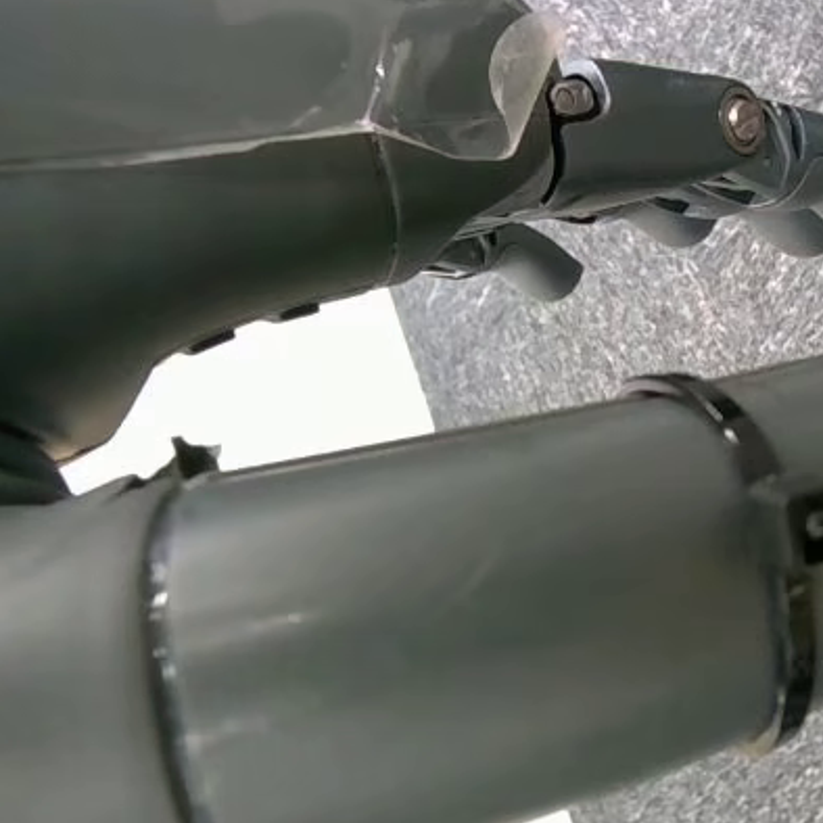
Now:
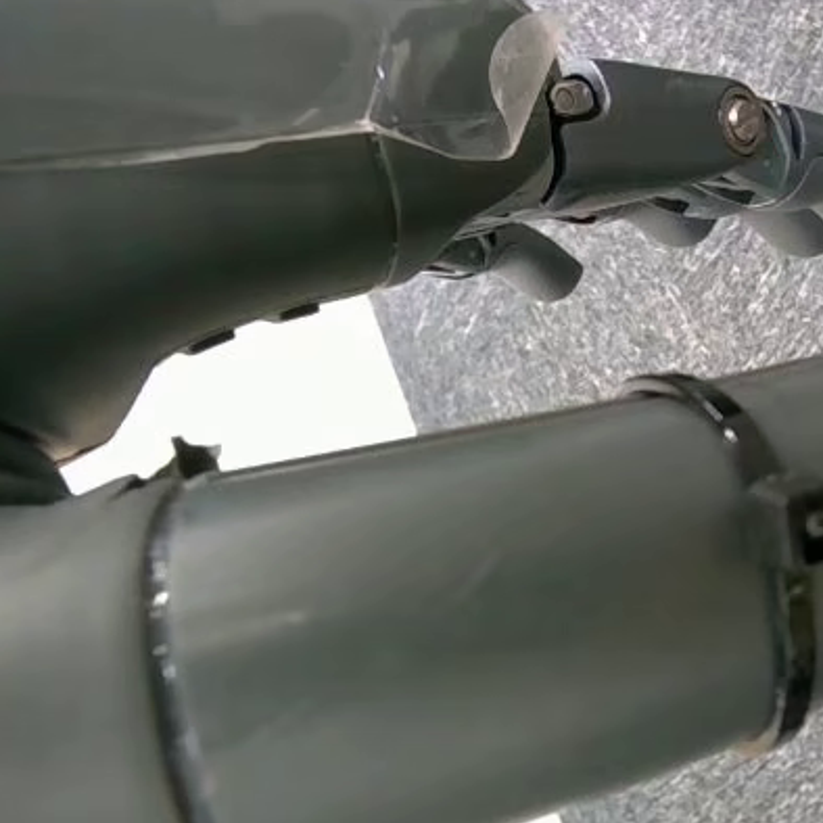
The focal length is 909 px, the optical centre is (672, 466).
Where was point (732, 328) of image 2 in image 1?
[750, 306]
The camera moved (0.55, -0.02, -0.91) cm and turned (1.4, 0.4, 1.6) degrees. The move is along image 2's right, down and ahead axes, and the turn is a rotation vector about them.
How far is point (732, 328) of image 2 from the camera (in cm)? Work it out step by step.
In image 1: (750, 306)
Lens distortion: small
Without the rotation = (750, 306) rotated by (-1.4, -0.4, -1.6) degrees = (739, 327)
Parallax in x = 739 - 732 = 7 px, too small to triangulate
Depth ≈ 75.3 cm
